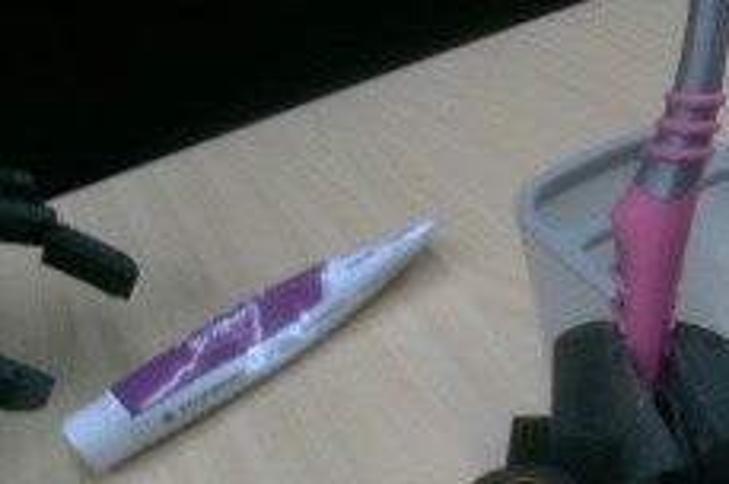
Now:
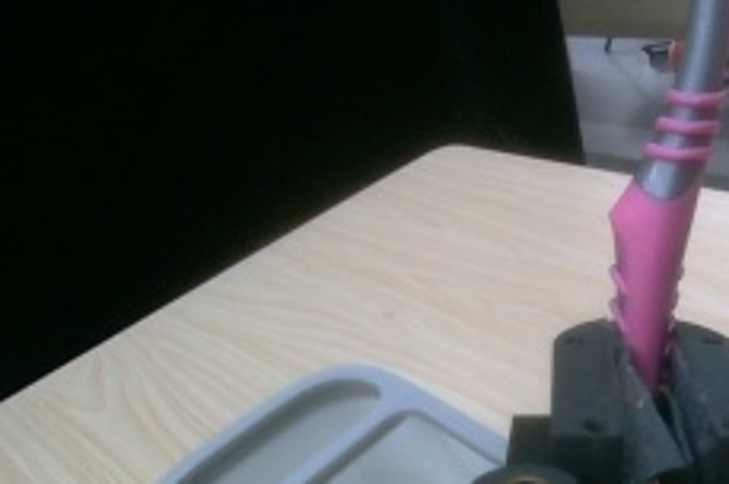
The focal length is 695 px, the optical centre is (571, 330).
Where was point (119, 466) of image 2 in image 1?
[352, 203]
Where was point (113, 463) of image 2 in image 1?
[346, 199]
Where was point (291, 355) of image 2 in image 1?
[502, 144]
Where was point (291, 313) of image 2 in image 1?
[498, 109]
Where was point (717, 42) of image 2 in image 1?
moved
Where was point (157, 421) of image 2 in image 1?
[382, 174]
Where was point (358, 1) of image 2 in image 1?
out of view
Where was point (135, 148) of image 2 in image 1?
out of view
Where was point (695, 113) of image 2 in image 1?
moved
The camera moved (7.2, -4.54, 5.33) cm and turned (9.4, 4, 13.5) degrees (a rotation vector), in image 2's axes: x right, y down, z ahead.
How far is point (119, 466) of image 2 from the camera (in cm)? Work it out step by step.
In image 1: (352, 203)
Lens distortion: small
With the camera's turn undone = (352, 203) rotated by (-9.4, -4, -13.5) degrees = (290, 377)
Disparity in x = 290 - 119 = 171 px
Pixels from centre = 290 - 571 = -281 px
Depth = (focal length * move right - pixels from centre * move ahead) / disparity = (695 * 7.2 - (-281) * 5.33) / 171 = (5004 - (-1497.73)) / 171 = 6501.73 / 171 = 38.0 cm
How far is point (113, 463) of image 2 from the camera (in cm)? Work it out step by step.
In image 1: (346, 199)
Lens distortion: small
With the camera's turn undone = (346, 199) rotated by (-9.4, -4, -13.5) degrees = (283, 374)
Disparity in x = 283 - 113 = 170 px
Pixels from centre = 283 - 571 = -288 px
Depth = (focal length * move right - pixels from centre * move ahead) / disparity = (695 * 7.2 - (-288) * 5.33) / 170 = (5004 - (-1535.04)) / 170 = 6539.04 / 170 = 38.5 cm
